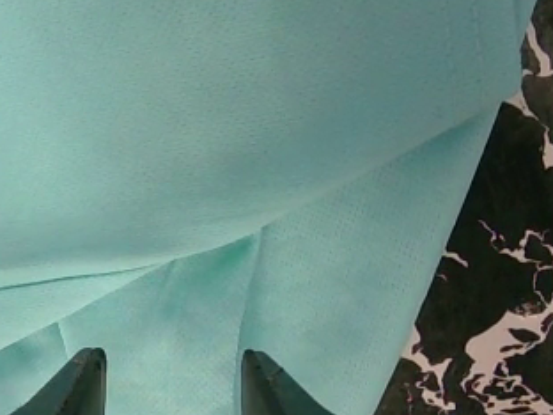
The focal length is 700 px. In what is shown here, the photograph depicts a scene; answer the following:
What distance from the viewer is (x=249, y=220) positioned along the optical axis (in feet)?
0.618

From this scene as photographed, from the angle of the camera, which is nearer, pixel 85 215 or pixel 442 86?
pixel 442 86

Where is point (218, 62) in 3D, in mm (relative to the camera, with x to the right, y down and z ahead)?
(-15, -36, 179)

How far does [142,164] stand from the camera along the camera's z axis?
0.189 metres

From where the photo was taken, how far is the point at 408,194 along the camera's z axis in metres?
0.187

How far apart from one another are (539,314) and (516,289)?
0.033 feet

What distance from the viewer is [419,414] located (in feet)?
0.722

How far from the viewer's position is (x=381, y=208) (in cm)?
19.0

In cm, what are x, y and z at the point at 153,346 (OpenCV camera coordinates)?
(-3.7, 4.2, 20.5)

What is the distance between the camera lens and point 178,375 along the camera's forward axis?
0.205m

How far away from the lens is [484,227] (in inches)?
7.68

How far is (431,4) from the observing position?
16.8 cm

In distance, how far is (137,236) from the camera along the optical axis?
0.635 feet

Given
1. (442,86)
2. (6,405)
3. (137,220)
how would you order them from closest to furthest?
(442,86) → (137,220) → (6,405)

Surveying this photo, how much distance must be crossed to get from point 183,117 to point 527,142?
0.286 ft

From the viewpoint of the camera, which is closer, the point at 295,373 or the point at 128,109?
the point at 128,109

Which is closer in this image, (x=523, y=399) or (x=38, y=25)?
(x=38, y=25)

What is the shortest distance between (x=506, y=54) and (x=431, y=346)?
0.088 meters

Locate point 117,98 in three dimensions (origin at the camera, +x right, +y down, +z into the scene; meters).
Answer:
(-0.042, -0.029, 0.185)

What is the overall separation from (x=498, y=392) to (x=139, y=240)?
116 millimetres

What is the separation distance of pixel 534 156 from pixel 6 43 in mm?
140

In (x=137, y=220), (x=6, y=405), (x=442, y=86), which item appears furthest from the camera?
(x=6, y=405)

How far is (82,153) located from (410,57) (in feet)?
0.292
